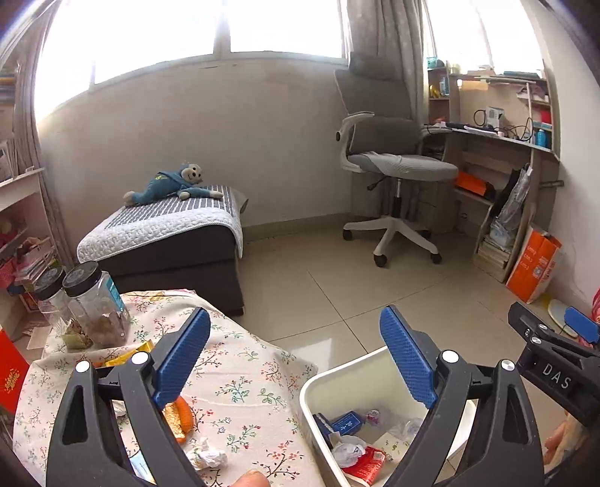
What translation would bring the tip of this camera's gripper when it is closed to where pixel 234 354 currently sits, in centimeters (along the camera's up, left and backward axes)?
(-14.2, 10.0, -21.4)

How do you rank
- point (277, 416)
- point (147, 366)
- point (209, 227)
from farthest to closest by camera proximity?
point (209, 227) > point (277, 416) > point (147, 366)

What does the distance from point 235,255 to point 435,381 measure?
64.2cm

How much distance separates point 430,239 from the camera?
4.123ft

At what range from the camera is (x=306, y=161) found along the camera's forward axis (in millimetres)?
1249

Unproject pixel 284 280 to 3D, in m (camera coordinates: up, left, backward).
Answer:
(-0.138, 0.048, -0.981)

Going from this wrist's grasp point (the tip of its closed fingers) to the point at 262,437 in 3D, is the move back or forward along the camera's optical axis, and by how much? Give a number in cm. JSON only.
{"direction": "forward", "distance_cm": 8.6}

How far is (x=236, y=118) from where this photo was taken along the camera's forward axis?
1028 mm

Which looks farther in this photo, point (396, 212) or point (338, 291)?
point (396, 212)

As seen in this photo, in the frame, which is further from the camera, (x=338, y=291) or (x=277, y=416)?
(x=338, y=291)

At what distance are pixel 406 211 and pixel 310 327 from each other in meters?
1.078

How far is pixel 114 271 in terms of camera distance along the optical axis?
552 mm

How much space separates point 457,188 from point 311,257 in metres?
1.036

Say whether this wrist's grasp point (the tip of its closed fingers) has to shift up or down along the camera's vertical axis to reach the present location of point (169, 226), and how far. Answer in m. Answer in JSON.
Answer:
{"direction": "up", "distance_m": 0.095}

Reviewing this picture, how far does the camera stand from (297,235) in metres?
1.383

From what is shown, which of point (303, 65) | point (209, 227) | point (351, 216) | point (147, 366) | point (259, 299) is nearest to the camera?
point (147, 366)

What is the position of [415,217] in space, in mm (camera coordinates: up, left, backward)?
(201, -799, -1383)

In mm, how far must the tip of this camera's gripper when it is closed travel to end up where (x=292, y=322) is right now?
662

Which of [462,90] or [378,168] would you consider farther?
[462,90]

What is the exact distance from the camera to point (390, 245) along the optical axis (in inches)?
47.53

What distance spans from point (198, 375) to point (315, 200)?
3.957 ft

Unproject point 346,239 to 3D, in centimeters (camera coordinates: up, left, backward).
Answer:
(4.6, -28.9, -129.3)

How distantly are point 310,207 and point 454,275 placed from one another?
0.905m

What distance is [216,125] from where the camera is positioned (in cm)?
100.9

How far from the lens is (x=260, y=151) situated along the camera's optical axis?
114.7 cm

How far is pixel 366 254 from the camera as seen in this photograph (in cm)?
114.1

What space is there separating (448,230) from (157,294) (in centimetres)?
166.6
